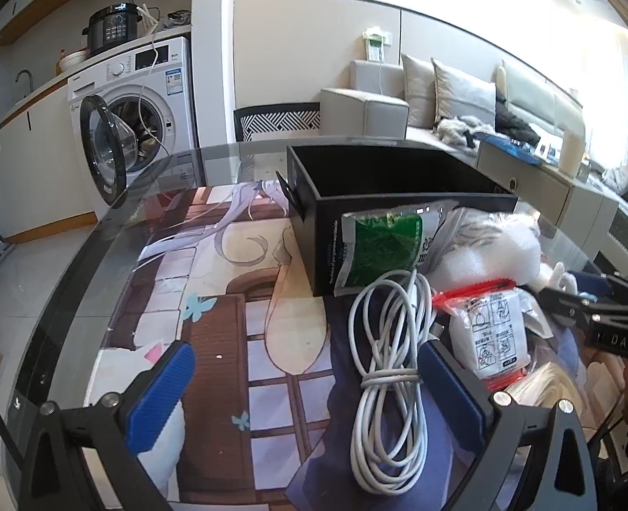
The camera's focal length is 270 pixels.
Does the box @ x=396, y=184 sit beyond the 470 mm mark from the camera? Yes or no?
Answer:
no
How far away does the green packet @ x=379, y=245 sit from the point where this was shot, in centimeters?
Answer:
13.8 cm
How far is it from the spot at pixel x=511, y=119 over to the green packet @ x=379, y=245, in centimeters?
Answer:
185.3 cm
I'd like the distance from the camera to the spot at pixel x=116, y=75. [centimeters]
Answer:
66.8 cm
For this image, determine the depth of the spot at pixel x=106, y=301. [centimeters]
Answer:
16.9 cm
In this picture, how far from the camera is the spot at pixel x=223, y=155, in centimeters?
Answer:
47.6 cm
